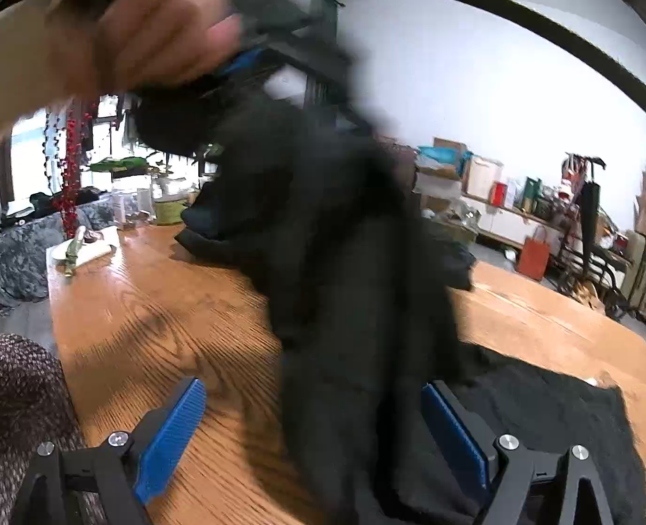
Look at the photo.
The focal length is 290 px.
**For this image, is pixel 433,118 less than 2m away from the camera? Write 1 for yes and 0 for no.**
0

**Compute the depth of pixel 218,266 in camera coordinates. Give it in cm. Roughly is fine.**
About 43cm

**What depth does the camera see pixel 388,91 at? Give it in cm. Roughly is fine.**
About 279cm

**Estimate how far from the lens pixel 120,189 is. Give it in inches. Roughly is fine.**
About 24in

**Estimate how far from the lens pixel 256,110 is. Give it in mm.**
About 126mm

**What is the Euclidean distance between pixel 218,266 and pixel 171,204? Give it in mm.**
About 308mm

